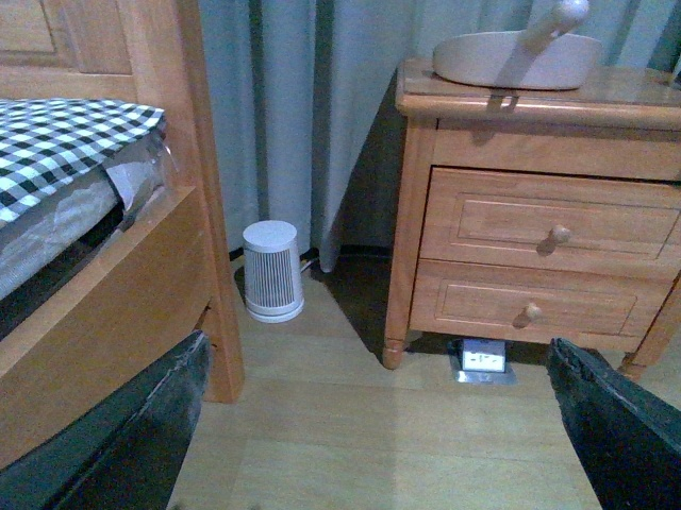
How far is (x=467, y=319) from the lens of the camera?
2.357 feet

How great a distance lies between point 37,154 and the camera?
1.038 feet

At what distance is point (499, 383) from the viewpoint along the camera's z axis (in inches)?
31.18

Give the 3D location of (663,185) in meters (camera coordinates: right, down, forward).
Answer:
(0.426, -0.099, 0.554)

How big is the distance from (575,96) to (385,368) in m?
0.549

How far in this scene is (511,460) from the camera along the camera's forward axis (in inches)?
26.08

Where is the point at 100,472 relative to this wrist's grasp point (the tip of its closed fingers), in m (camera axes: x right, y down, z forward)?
(-0.044, 0.010, -0.040)

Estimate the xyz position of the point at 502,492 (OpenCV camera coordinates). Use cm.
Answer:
(24.1, 34.3, 62.2)

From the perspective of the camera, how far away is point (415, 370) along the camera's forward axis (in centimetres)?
82.3

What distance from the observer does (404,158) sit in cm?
59.1

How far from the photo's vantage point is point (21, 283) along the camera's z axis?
30.0cm

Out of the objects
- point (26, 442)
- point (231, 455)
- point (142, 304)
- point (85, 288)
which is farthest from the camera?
point (231, 455)

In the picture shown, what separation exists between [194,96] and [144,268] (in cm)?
20.7

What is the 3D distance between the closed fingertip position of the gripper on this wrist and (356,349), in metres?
0.792

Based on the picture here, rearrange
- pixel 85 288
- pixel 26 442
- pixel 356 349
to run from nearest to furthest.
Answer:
1. pixel 26 442
2. pixel 85 288
3. pixel 356 349

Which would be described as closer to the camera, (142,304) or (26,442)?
(26,442)

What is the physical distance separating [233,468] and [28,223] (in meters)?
0.490

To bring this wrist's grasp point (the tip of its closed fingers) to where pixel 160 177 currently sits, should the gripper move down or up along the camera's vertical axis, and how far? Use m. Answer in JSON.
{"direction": "up", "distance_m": 0.111}

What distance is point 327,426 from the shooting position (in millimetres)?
717

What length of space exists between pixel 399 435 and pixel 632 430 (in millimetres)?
683

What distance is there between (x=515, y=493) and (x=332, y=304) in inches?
20.67

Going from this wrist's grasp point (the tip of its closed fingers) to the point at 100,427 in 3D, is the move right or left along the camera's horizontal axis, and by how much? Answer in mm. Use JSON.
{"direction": "left", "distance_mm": 48}

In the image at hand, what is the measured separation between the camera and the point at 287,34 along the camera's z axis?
2.559 ft

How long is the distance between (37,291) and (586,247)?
2.176 feet

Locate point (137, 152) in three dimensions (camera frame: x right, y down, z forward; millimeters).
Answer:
(-201, -108, 420)

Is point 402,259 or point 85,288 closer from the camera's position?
point 85,288

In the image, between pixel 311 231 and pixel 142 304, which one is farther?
pixel 311 231
